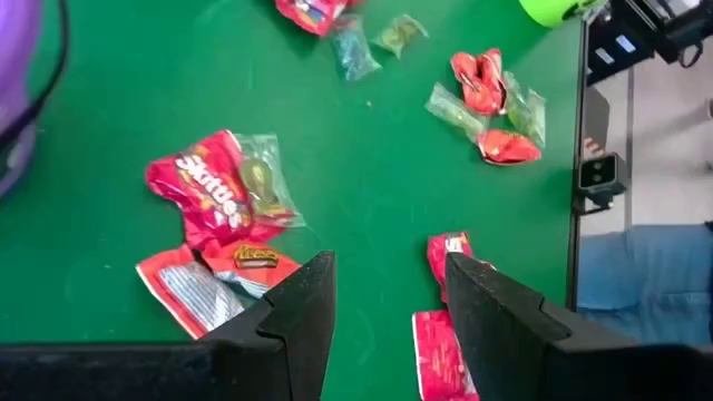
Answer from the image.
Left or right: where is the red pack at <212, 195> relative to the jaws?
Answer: left
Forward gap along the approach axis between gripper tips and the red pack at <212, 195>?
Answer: 12.7 centimetres
